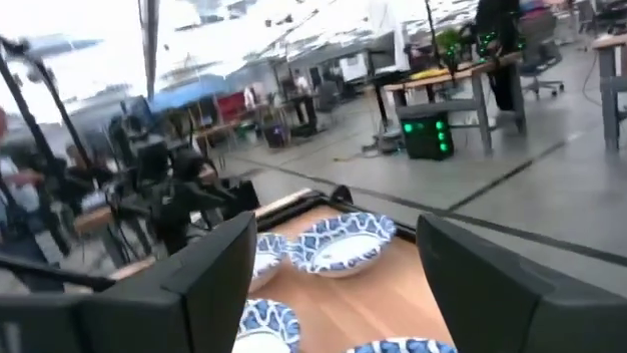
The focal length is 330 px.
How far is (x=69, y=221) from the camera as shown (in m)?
1.880

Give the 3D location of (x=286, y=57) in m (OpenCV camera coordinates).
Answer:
(-0.426, -1.899, 5.174)

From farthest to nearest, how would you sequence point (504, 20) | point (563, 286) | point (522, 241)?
point (504, 20) → point (522, 241) → point (563, 286)

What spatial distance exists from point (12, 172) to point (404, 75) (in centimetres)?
371.3

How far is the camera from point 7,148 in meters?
1.814

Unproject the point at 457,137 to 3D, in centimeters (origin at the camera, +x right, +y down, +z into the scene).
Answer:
(170.4, -45.8, 384.7)

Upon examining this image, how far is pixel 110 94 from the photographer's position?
13.658 ft

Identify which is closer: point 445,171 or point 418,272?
point 418,272

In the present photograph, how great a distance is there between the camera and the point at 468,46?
3432 mm

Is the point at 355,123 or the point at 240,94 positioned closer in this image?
the point at 240,94

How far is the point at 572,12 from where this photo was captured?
425.5cm

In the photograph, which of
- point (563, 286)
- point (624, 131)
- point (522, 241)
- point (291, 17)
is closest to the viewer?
point (563, 286)

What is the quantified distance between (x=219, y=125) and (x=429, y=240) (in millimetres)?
5247

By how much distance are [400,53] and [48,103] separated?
11.344ft

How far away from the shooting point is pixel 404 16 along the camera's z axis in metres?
4.139

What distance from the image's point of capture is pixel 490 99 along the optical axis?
3664 millimetres

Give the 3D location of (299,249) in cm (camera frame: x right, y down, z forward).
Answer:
(-2.4, 12.7, 56.8)

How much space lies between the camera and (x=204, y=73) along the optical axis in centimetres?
482.7

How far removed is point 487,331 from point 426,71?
3.974 m

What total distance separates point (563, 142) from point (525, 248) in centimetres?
174.8

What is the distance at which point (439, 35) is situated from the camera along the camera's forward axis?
3.434 m

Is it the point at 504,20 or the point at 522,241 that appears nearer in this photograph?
the point at 522,241

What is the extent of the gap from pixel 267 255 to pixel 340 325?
257 millimetres
